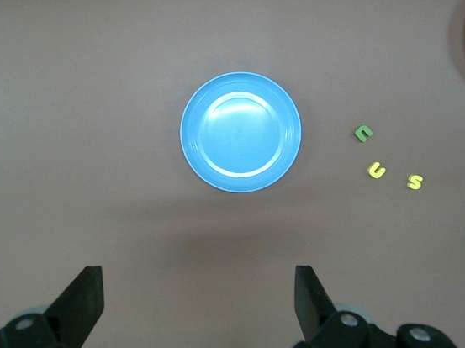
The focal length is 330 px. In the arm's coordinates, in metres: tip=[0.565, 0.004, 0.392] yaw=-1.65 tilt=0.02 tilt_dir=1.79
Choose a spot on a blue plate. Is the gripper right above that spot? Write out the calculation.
Blue plate: pixel (240, 129)
Spot straight below the gripper: (219, 164)
Error right in the picture ≈ 0.037 m
Error up in the picture ≈ 0.059 m
Picture right, in the arm's axes = (cos(yaw), sin(yaw)) = (cos(-1.65), sin(-1.65)) = (-0.079, -0.997)
Picture up, in the arm's axes = (-sin(yaw), cos(yaw)) = (0.997, -0.079)
Move = error right · picture right + error up · picture up = 0.037 · (-0.079, -0.997) + 0.059 · (0.997, -0.079) = (0.056, -0.042) m
New position = tip + move = (0.565, 0.004) + (0.056, -0.042) = (0.621, -0.038) m
Distance to move = √(0.056² + (-0.042)²) = 0.070 m
Lined up (within 0.02 m)? 0.070 ≥ 0.02, so no
